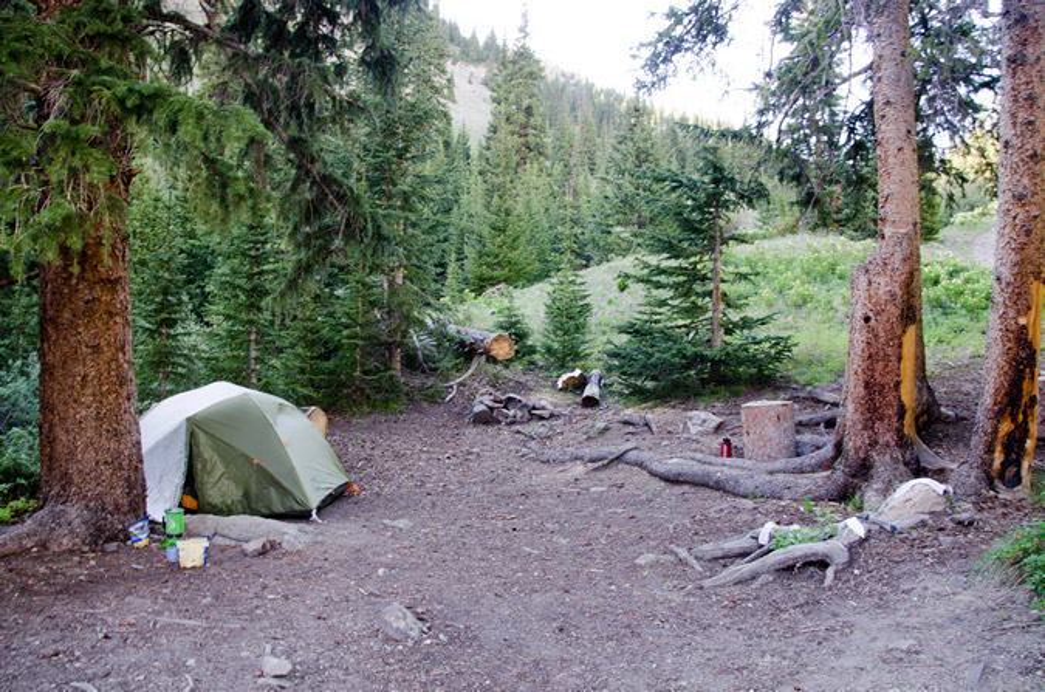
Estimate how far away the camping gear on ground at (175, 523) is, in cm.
594.1
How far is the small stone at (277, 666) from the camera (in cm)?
384.4
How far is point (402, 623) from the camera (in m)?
4.559
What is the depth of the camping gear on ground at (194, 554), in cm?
541.4
